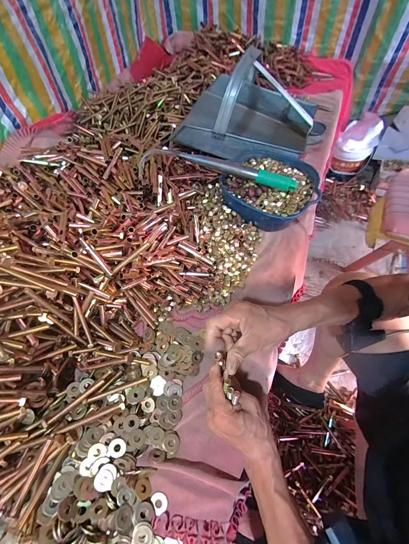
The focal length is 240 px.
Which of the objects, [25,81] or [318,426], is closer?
[318,426]

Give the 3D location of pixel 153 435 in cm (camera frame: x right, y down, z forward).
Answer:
(-8.1, 25.9, 35.2)

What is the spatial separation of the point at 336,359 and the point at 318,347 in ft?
0.17

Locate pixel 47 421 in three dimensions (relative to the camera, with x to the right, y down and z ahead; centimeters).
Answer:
(-24.0, 23.2, 34.1)

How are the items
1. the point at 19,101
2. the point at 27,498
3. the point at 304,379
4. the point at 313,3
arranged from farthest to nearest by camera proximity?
the point at 313,3
the point at 19,101
the point at 304,379
the point at 27,498

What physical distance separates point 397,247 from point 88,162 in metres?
1.03

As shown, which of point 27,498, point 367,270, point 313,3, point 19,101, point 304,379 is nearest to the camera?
point 27,498

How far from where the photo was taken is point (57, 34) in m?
0.92

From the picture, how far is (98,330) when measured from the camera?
44.6cm

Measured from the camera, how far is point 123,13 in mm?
1158

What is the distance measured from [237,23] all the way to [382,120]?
871mm

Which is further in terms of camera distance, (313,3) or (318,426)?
(313,3)

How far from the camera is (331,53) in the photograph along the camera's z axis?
138.0cm

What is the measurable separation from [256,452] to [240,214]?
475 mm

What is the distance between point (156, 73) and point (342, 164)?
1.06 metres

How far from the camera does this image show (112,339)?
440 mm

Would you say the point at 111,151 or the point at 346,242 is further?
the point at 346,242

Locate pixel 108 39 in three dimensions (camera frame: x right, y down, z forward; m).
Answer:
(-0.414, -0.971, 1.128)

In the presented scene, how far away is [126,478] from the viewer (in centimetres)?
32.1

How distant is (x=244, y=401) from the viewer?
1.091 ft

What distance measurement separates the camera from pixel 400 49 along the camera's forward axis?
1.29 meters

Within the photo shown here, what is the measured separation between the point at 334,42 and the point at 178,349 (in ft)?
5.52

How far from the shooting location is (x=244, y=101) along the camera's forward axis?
89.1cm
